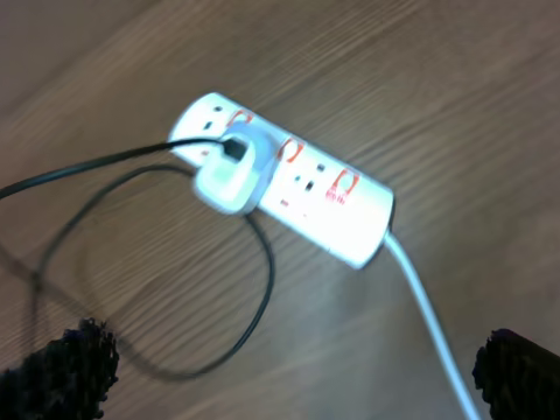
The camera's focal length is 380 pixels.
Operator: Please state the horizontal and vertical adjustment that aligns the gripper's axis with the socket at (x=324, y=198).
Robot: Shift 1.5 cm to the right and 4.8 cm down.
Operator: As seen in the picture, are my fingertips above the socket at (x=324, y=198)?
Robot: No.
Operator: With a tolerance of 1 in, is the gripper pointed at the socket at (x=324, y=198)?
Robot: no
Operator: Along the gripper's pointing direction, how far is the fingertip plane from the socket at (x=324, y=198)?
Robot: I'd say 20.8 cm.
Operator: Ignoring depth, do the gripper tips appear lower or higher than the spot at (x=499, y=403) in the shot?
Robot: In the shot, the gripper tips appear higher than the spot at (x=499, y=403).
